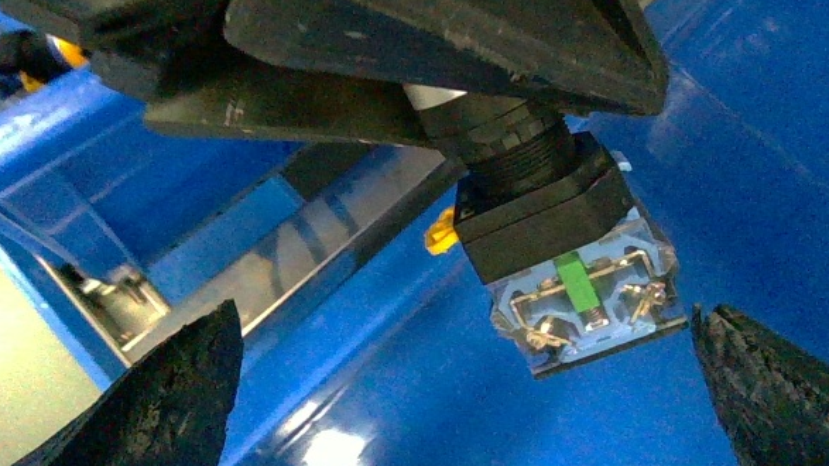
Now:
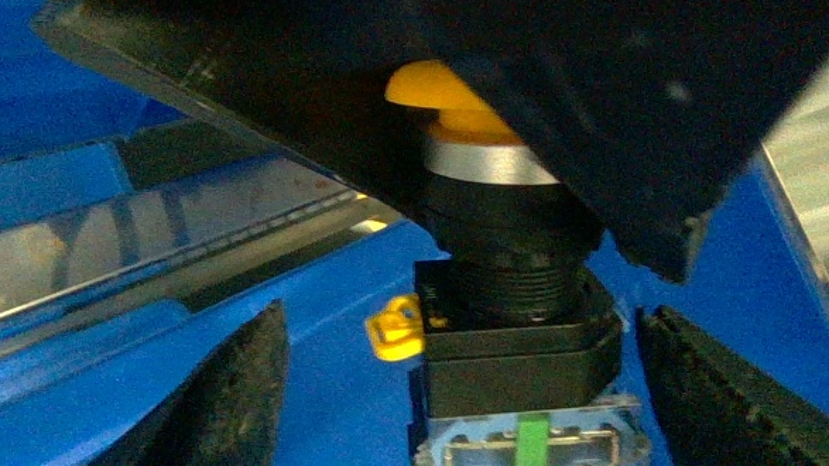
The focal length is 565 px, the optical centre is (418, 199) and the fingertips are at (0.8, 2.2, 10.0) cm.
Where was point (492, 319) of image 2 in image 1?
[502, 198]
